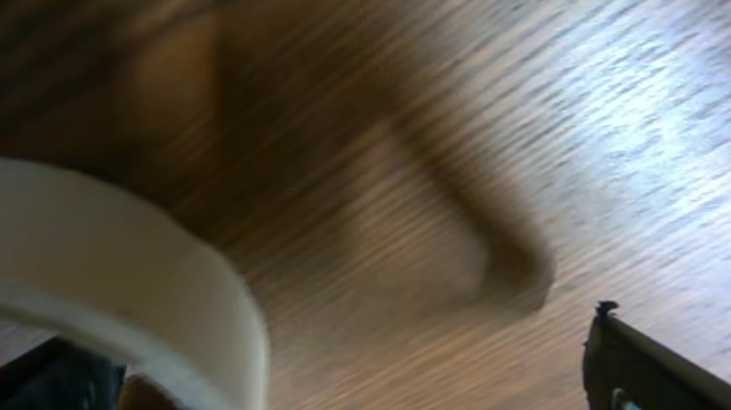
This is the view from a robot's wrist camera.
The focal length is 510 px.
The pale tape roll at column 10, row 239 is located 6 cm from the end effector's fingertips.
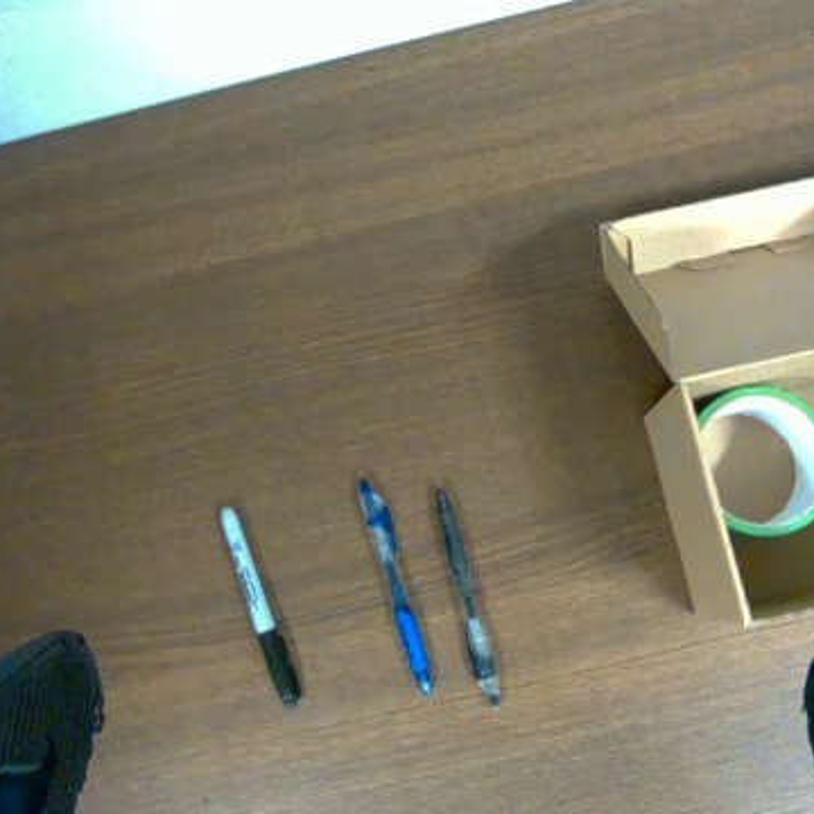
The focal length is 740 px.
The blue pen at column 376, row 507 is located 41 cm from the end effector's fingertips.
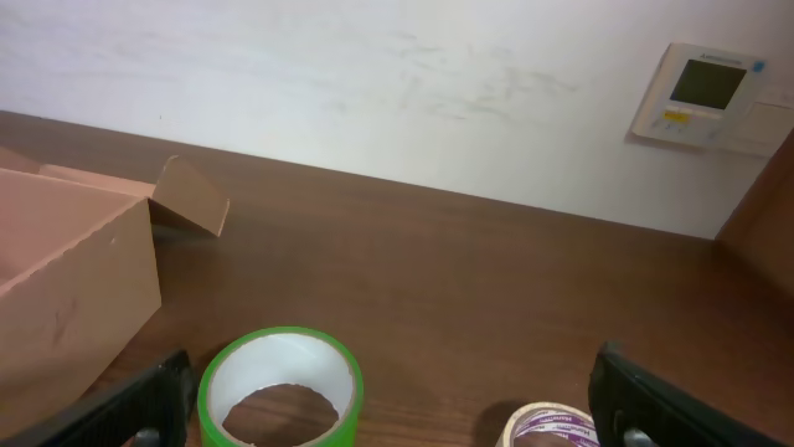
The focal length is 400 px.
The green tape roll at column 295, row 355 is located 19 cm from the end effector's fingertips.
